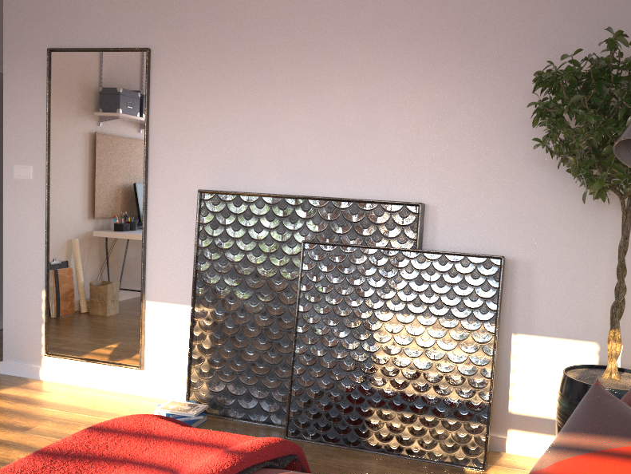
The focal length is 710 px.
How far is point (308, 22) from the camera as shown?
3.74 meters

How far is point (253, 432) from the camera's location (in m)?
3.67

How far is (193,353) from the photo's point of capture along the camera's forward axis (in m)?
3.95

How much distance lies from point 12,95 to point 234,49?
1.50 meters

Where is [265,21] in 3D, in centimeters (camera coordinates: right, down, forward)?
(-27, -115, 383)

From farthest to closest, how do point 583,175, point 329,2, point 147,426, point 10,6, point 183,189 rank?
1. point 10,6
2. point 183,189
3. point 329,2
4. point 583,175
5. point 147,426

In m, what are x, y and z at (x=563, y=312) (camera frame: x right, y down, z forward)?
(1.21, 0.37, 3.40)

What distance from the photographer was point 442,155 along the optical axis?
355 cm

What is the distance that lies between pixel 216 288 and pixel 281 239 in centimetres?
47

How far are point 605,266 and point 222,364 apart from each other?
206cm

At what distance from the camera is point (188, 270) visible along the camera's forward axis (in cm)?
407

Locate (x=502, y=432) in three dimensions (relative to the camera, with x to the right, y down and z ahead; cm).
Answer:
(95, 99, 353)

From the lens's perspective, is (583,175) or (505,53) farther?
(505,53)

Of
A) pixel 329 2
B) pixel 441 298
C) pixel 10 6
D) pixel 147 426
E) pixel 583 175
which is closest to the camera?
pixel 147 426

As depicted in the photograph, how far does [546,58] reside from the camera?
11.0ft

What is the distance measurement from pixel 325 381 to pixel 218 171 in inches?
51.6

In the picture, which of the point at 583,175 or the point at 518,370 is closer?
the point at 583,175

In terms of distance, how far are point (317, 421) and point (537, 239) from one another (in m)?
1.43

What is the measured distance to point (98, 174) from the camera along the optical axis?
13.8 ft

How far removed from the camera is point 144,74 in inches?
160

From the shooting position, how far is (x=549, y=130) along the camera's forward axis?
2.86m

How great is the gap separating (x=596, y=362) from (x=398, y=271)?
106 centimetres

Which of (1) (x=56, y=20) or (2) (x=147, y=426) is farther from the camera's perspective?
(1) (x=56, y=20)
